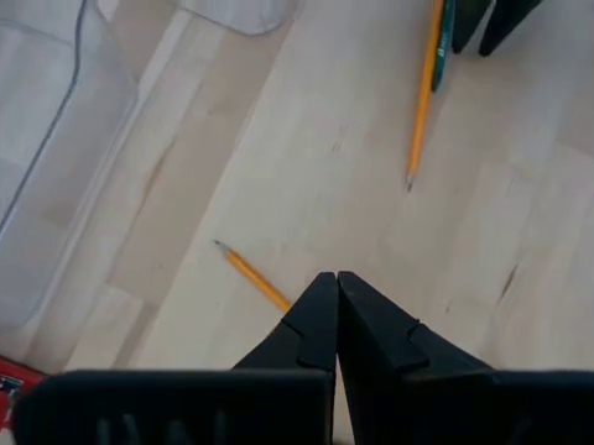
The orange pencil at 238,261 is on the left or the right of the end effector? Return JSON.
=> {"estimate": "left"}
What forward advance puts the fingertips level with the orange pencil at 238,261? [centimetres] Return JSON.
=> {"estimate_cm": 18.1}
